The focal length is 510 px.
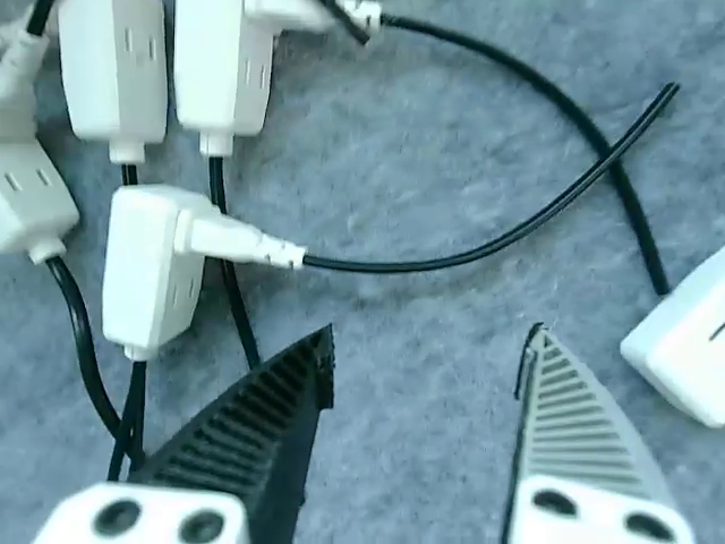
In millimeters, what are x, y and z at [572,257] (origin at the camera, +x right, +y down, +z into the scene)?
(68, -5, 166)

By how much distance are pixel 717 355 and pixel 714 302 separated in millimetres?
15

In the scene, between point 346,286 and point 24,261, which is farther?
point 24,261

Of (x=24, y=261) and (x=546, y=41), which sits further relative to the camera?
(x=24, y=261)

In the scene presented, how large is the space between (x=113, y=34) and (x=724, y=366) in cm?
20.3

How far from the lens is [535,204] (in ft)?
0.546

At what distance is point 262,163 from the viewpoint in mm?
181

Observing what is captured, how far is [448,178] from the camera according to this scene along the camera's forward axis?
170mm

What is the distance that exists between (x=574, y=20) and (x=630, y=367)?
0.111 meters

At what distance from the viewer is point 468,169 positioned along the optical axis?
0.169 metres

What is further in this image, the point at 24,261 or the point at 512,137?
the point at 24,261

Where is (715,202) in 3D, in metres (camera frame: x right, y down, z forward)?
(0.108, -0.021, 0.157)

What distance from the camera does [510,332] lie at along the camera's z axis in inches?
6.79

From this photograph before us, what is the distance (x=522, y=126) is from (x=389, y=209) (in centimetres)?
5.0

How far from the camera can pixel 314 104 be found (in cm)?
17.5

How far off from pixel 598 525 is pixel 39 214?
18.7 cm

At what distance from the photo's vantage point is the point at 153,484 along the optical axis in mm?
80

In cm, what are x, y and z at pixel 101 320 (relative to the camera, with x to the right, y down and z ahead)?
(-10.1, 1.9, 20.0)

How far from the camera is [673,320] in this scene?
5.87 inches

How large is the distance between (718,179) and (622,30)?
2.13 inches

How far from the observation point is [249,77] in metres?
0.157
